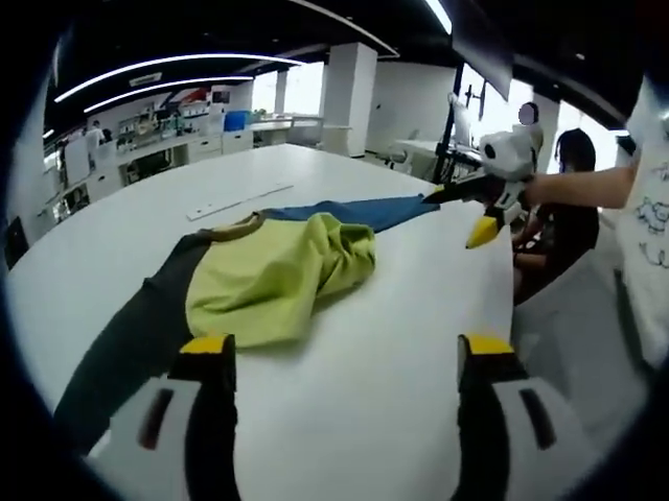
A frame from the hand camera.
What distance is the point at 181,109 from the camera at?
13.6 feet.

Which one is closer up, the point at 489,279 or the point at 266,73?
The point at 489,279.

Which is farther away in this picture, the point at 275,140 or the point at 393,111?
The point at 393,111.

